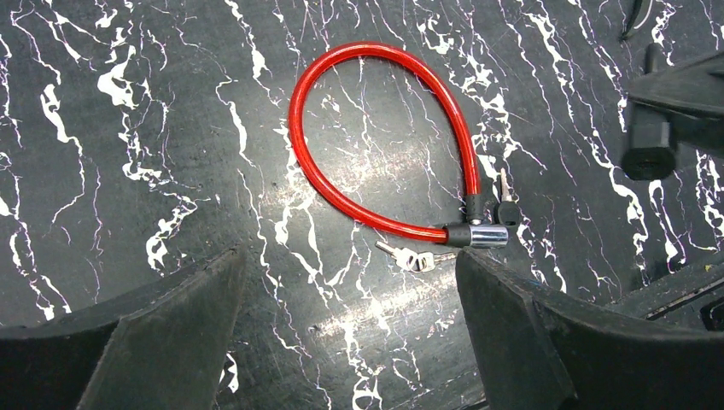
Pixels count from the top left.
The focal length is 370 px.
Judging by eye, pixel (468, 190) is 14.4 inches from the camera.
The distance from the camera to pixel (49, 222) is 11.8 inches.
The distance from the camera to pixel (346, 34) minus the distance to pixel (85, 207) comes out to 2.5 inches.
From the camera's viewpoint, the farther of pixel (95, 55) and pixel (608, 317) is pixel (95, 55).
From where the picture was taken, pixel (650, 203) is about 16.2 inches away.
Straight-line distance, pixel (608, 317) to pixel (468, 190): 11.7 inches.
